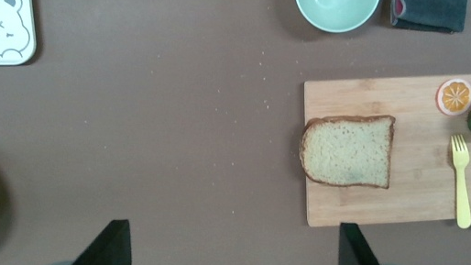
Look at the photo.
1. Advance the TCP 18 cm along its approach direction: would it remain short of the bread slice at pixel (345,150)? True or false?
True.
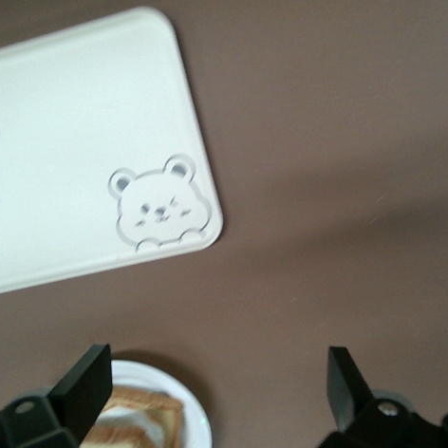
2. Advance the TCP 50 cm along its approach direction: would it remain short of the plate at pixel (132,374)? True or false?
False.
